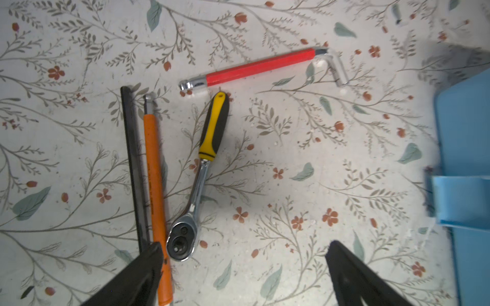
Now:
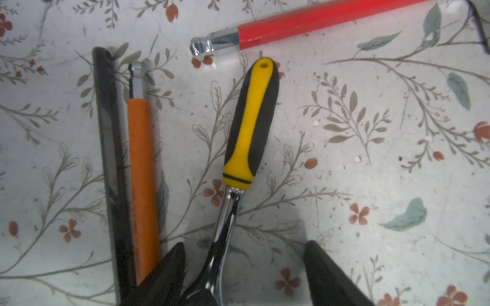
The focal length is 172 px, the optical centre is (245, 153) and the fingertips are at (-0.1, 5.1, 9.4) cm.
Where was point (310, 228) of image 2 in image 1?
[252, 183]
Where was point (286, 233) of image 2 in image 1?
[238, 186]
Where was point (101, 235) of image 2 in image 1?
[124, 197]
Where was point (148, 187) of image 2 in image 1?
[157, 163]
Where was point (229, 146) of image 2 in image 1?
[201, 138]
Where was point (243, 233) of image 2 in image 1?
[213, 189]
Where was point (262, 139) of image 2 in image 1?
[220, 133]
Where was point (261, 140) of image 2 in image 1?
[220, 133]
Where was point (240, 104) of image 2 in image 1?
[207, 116]
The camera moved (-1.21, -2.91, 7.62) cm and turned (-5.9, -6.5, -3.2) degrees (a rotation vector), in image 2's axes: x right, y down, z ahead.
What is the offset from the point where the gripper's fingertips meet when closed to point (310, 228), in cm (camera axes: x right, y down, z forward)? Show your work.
Match in image 1: (252, 183)
Lens distortion: small
With the camera's turn undone = (252, 183) rotated by (5.9, 6.5, 3.2) degrees = (270, 166)
Parallax in y = 166 - 228 = -62 px
Pixels from centre = 166 - 153 = 13 px
Depth = (focal length × move down - pixels from centre × move ahead) / parallax = (172 × (-2.91) - 13 × 7.62) / (-62) = (-500.52 - 99.06) / (-62) = -599.58 / (-62) = 9.7 cm
Right of the camera ≈ 3.7 cm
Down from the camera ≈ 4.0 cm
Offset = (right, down, depth) - fingertips = (3.7, 4.0, 9.7) - (-0.1, 5.1, 9.4) = (3.8, -1.1, 0.3) cm
Between the fingers? maybe
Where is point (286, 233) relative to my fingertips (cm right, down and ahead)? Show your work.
Match in image 1: (238, 186)
Lens distortion: small
With the camera's turn undone = (238, 186) rotated by (5.9, 6.5, 3.2) degrees = (256, 168)
Parallax in y = 168 - 233 = -65 px
Pixels from centre = 168 - 153 = 15 px
Depth = (focal length × move down - pixels from centre × move ahead) / parallax = (172 × (-2.91) - 15 × 7.62) / (-65) = (-500.52 - 114.3) / (-65) = -614.82 / (-65) = 9.5 cm
Right of the camera ≈ 2.3 cm
Down from the camera ≈ 4.1 cm
Offset = (right, down, depth) - fingertips = (2.3, 4.1, 9.5) - (-0.1, 5.1, 9.4) = (2.4, -1.0, 0.1) cm
Between the fingers? maybe
